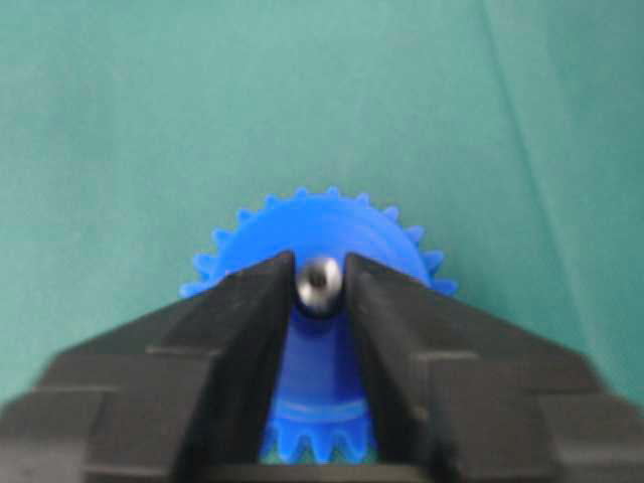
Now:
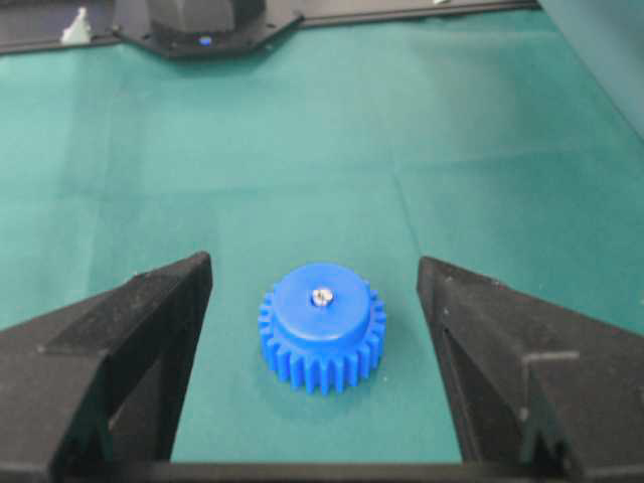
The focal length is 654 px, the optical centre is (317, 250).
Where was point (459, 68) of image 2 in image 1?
out of view
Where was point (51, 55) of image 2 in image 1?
out of view
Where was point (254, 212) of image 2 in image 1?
[186, 38]
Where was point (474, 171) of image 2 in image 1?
out of view
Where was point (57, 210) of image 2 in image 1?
out of view
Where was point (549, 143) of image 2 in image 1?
out of view
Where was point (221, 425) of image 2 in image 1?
out of view
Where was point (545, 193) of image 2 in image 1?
out of view
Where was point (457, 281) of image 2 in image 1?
on the gripper
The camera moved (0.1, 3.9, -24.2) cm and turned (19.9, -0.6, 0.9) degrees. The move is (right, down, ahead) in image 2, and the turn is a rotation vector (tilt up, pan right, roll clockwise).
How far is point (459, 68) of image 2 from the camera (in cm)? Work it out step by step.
Same point in image 1: out of view, so can't triangulate
Estimated depth ≈ 64.1 cm
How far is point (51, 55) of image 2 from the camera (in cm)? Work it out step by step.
Same point in image 1: out of view, so can't triangulate
Estimated depth ≈ 66.7 cm
